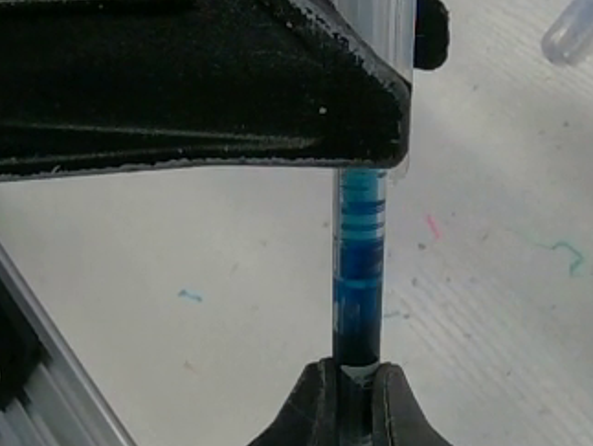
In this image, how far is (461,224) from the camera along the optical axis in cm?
31.0

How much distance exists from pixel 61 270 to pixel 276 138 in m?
0.366

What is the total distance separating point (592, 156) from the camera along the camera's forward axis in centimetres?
28.4

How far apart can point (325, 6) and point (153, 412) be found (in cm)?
32.8

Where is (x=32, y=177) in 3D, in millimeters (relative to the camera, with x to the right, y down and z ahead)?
(-39, -7, 110)

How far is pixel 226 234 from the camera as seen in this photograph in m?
0.378

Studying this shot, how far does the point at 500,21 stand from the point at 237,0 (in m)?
0.245

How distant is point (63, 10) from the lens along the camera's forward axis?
10.1 centimetres

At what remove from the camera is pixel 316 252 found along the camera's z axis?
34.8cm

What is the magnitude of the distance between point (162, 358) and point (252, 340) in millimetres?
59

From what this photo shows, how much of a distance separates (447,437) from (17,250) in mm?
299

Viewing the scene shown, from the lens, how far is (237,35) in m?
0.098

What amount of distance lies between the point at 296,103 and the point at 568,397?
0.730 ft

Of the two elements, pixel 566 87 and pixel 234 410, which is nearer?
pixel 566 87

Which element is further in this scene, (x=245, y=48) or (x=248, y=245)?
(x=248, y=245)

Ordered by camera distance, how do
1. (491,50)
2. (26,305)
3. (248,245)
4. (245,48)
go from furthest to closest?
(26,305), (248,245), (491,50), (245,48)

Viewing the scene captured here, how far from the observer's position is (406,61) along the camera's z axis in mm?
120

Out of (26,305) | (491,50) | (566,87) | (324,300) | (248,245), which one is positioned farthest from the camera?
(26,305)

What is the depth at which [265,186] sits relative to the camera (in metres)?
0.369

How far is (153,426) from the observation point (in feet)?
1.275

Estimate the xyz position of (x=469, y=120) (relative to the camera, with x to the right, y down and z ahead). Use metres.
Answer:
(0.076, -0.045, 0.315)

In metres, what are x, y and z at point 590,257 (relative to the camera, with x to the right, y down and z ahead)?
(0.117, 0.014, 0.279)

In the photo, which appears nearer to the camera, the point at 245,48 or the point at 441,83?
the point at 245,48
